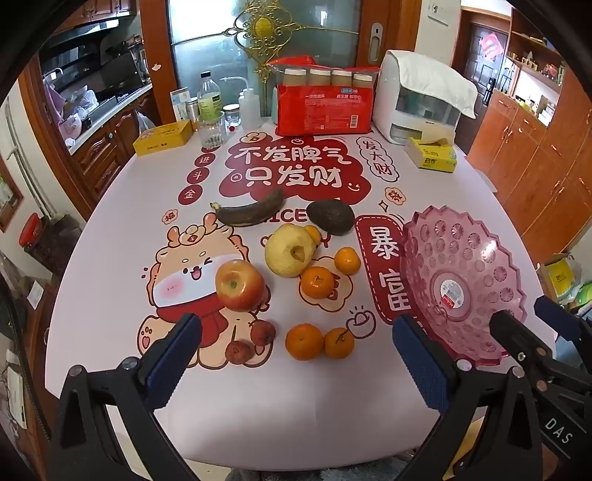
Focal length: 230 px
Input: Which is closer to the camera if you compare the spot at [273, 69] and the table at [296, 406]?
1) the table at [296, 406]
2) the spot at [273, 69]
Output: 1)
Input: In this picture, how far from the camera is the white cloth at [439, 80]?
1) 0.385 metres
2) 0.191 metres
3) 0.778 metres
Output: 1)
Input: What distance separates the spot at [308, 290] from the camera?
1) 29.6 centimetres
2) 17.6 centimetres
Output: 1)
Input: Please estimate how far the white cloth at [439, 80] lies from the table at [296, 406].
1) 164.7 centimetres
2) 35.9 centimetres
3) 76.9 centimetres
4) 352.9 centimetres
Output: 3)
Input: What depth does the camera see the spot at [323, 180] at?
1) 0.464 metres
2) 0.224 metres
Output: 1)
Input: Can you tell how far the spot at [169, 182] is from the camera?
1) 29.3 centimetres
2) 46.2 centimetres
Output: 2)
